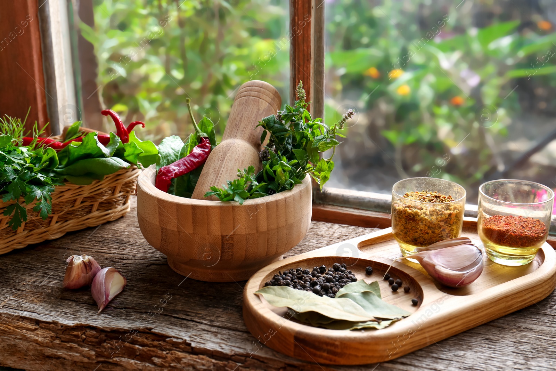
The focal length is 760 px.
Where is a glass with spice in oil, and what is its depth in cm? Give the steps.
Location: (513, 219)
Edges: (507, 265), (518, 180)
Size in pixels = √((518 - 507)² + (265 - 180)²) = 86 px
Physical size ≈ 6.2 cm
Distance = focal length × physical size / size in pixels = 760 × 6.2 / 86 = 54.8 cm
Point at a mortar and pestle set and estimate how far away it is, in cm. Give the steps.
Location: (227, 222)
Edges: (187, 276), (280, 99)
Size in pixels = √((280 - 187)² + (276 - 99)²) = 200 px
Physical size ≈ 14.0 cm
Distance = focal length × physical size / size in pixels = 760 × 14.0 / 200 = 53.2 cm
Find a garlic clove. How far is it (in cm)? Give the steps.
Location: (451, 263)
Edges: (398, 258), (481, 265)
Size in pixels = √((481 - 398)² + (265 - 258)²) = 83 px
Physical size ≈ 5.8 cm
Distance = focal length × physical size / size in pixels = 760 × 5.8 / 83 = 53.1 cm
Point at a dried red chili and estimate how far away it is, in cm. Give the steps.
Location: (100, 137)
Edges: (22, 144), (144, 124)
Size in pixels = √((144 - 22)² + (144 - 124)²) = 124 px
Physical size ≈ 10.8 cm
Distance = focal length × physical size / size in pixels = 760 × 10.8 / 124 = 66.2 cm
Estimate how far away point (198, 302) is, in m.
0.541
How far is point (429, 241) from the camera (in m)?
0.554
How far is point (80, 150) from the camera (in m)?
0.605
